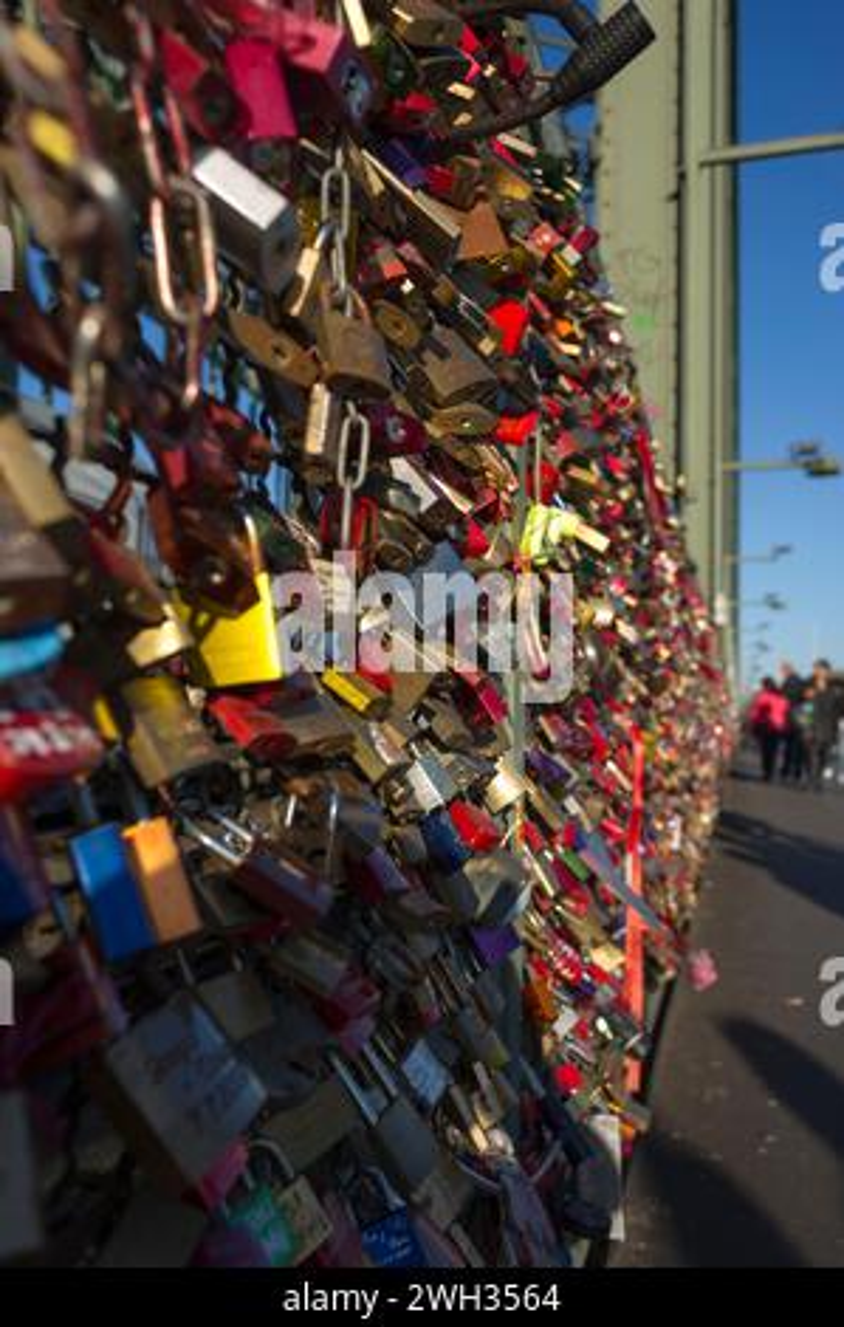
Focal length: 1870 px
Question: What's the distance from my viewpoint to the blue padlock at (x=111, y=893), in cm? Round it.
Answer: ~49 cm

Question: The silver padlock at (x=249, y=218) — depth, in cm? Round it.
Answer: ~52 cm

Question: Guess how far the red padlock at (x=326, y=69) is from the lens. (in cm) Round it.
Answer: ~55 cm

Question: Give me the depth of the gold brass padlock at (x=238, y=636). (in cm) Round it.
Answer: ~55 cm

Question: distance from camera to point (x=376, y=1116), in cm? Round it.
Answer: ~63 cm

